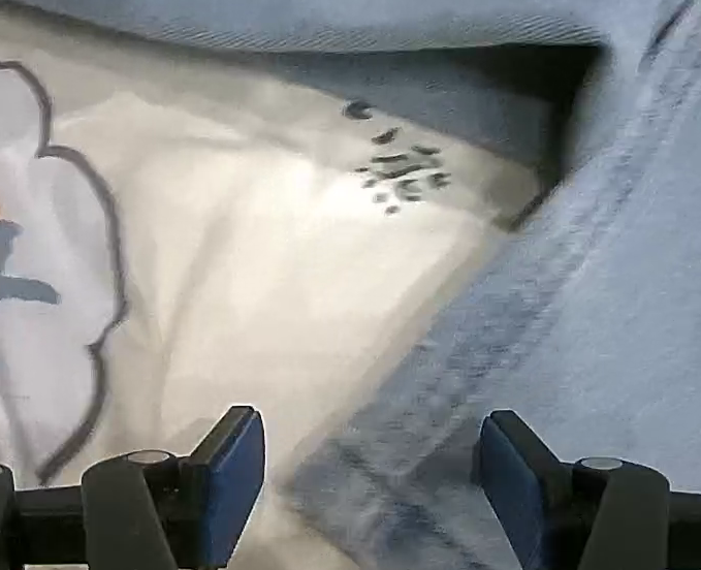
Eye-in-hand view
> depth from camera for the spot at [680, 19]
~24 centimeters
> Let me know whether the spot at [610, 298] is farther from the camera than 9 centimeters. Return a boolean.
True
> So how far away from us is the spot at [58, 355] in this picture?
~18 centimeters
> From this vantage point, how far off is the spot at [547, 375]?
~18 centimeters
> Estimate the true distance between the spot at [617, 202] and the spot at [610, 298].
~3 centimeters
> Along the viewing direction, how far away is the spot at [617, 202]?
~20 centimeters
